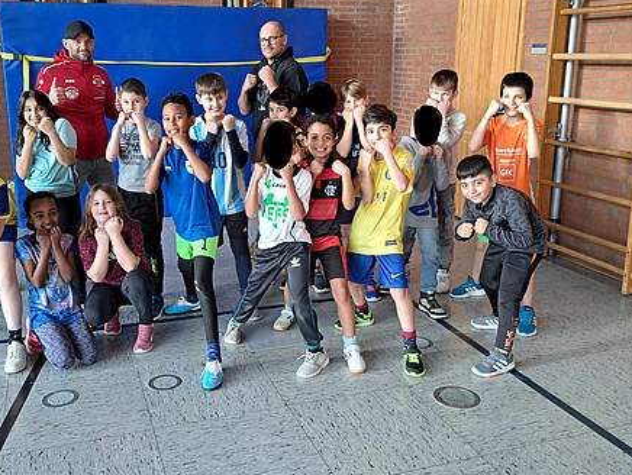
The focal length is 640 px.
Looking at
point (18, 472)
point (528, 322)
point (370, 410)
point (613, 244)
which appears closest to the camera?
point (18, 472)

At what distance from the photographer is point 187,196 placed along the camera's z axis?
10.6 feet

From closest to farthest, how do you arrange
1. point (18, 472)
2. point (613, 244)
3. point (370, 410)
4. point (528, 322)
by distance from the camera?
point (18, 472) → point (370, 410) → point (528, 322) → point (613, 244)

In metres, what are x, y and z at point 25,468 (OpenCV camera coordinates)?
(-1.11, 0.88, 2.43)

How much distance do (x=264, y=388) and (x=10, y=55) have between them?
13.3 ft

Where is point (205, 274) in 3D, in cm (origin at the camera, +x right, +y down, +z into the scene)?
(-54, 18, 311)

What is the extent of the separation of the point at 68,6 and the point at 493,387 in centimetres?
467

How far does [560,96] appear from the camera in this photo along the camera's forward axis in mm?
4933

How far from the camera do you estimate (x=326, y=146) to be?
2970 mm

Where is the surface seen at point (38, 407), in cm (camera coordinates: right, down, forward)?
(-125, 76, 284)

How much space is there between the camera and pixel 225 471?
8.12ft

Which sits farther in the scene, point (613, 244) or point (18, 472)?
point (613, 244)

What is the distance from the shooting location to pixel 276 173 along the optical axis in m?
2.94

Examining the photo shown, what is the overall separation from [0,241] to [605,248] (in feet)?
13.3

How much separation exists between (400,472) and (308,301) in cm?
89

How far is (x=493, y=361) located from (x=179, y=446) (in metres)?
1.59

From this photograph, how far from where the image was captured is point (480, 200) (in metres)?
3.17

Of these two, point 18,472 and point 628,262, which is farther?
point 628,262

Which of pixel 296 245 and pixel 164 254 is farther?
pixel 164 254

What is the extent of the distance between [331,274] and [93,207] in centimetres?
126

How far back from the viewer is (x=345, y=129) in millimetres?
3584

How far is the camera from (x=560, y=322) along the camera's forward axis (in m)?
3.93

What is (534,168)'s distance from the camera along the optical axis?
4038 millimetres
